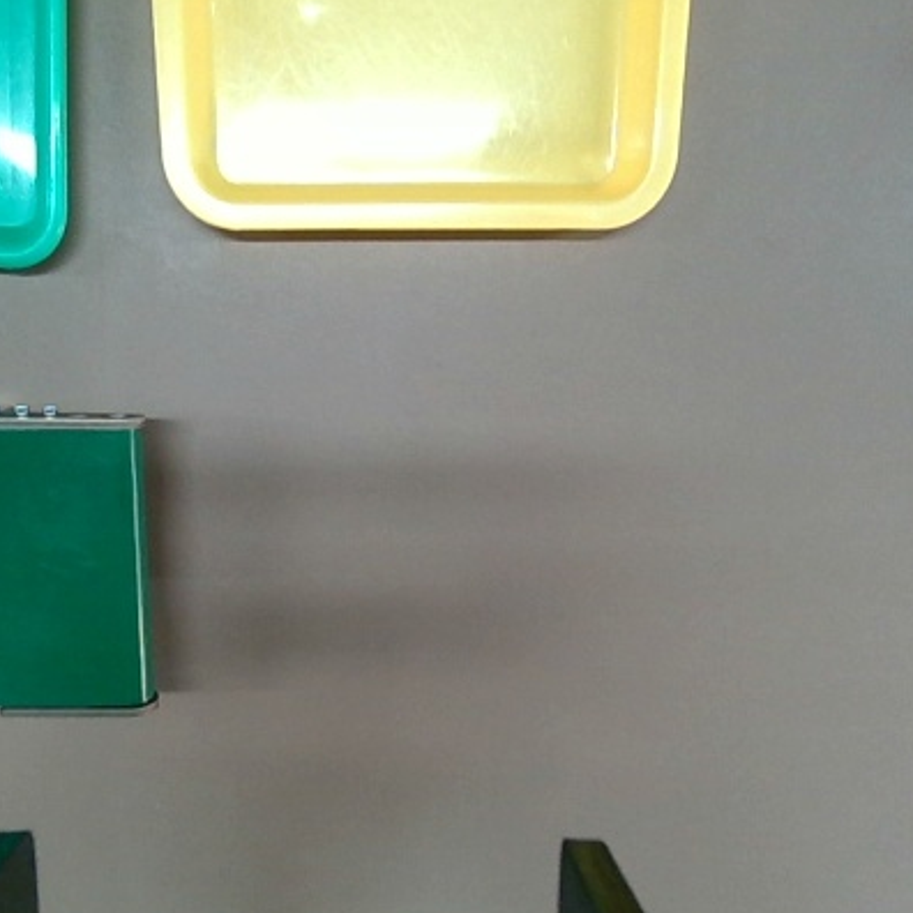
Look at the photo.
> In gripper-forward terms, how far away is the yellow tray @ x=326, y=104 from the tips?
33.5 cm.
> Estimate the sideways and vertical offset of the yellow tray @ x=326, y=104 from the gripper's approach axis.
0.7 cm left, 25.0 cm up.
